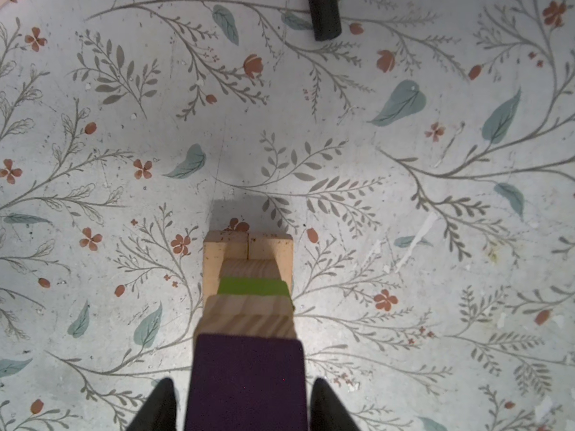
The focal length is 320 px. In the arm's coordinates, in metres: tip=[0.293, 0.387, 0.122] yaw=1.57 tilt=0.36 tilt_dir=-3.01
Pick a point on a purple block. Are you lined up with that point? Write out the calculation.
Purple block: pixel (247, 428)
Where the gripper would land: (240, 396)
Gap right in the picture ~ 0.002 m
Gap up in the picture ~ 0.008 m (measured in the arm's xy plane; from this camera angle, the point appears below the landing spot)
Picture right, in the arm's axes = (cos(yaw), sin(yaw)) = (cos(1.57), sin(1.57)) = (0.001, 1.000)
Picture up, in the arm's axes = (-sin(yaw), cos(yaw)) = (-1.000, 0.001)
Move = gap right * picture right + gap up * picture up = 0.002 * (0.001, 1.000) + 0.008 * (-1.000, 0.001) = (-0.008, 0.002) m
Goal = tip + move = (0.293, 0.387) + (-0.008, 0.002) = (0.285, 0.389) m
Length of the move = sqrt((-0.008)**2 + 0.002**2) = 0.008 m
Lined up (within 0.02 m)? 0.008 < 0.02, so yes
